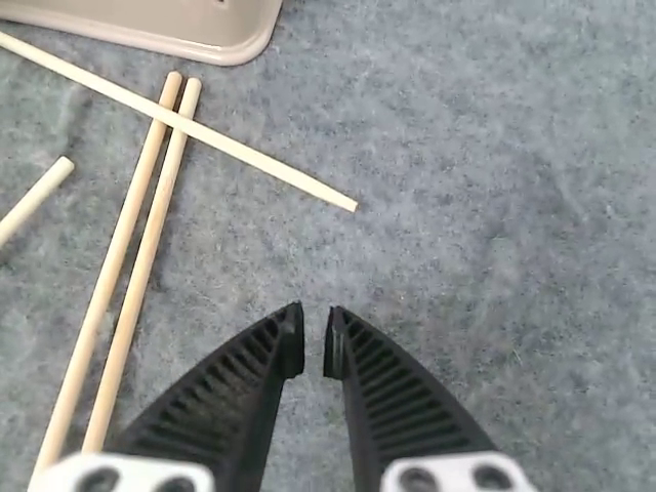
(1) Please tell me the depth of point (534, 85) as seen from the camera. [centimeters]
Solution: Roughly 19.7 centimeters
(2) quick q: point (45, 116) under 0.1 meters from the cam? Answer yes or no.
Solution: No
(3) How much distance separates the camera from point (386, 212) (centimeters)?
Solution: Roughly 17.6 centimeters
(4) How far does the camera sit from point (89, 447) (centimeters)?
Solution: Roughly 14.2 centimeters
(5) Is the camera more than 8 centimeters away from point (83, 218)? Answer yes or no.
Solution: Yes
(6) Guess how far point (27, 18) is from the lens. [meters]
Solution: Roughly 0.192 meters
